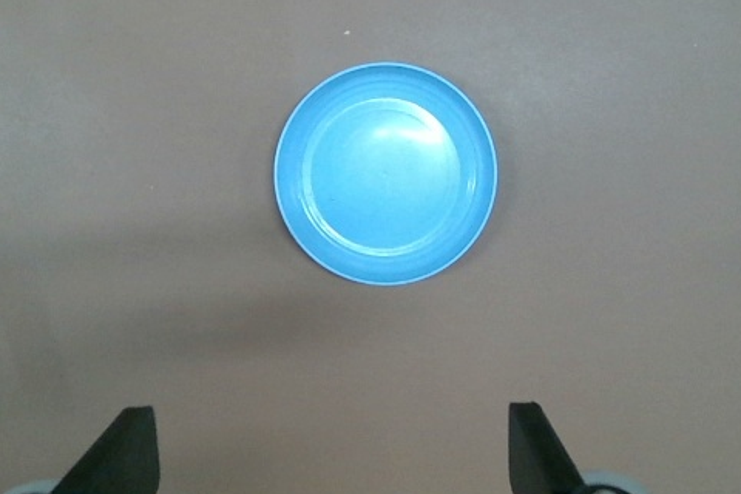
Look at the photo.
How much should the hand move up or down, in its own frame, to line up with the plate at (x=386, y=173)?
up 3.6 centimeters
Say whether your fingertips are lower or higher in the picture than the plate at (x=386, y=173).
lower
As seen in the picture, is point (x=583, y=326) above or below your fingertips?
above
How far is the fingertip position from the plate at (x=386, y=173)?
about 38.9 centimeters
